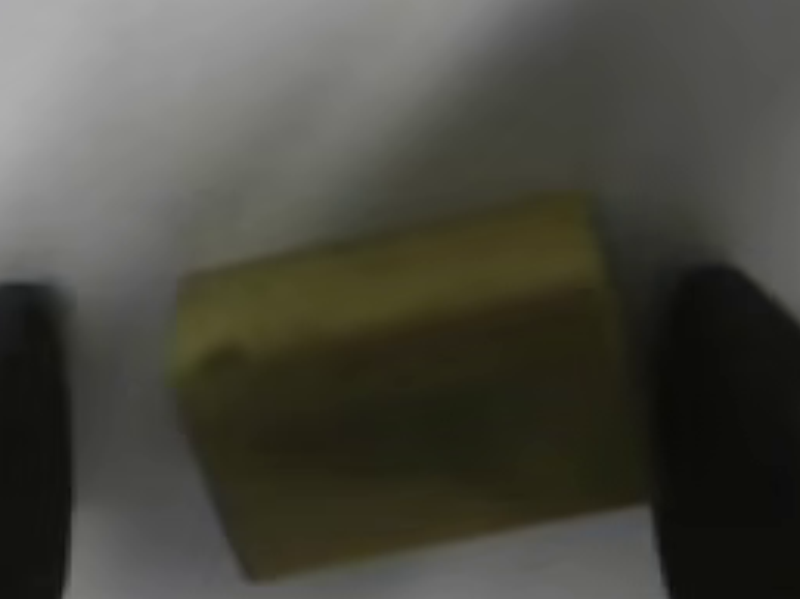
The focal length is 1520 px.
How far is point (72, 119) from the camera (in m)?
0.11
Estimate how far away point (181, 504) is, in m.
0.13
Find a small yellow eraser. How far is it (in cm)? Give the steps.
Location: (407, 383)
Endpoints: (188, 433), (629, 342)
Apparent size = sqrt((629 - 188)**2 + (433 - 342)**2) = 450 px
Actual size ~ 3.2 cm
Distance = focal length * actual size / apparent size = 1520 * 3.2 / 450 = 10.8 cm
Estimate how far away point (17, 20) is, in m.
0.11
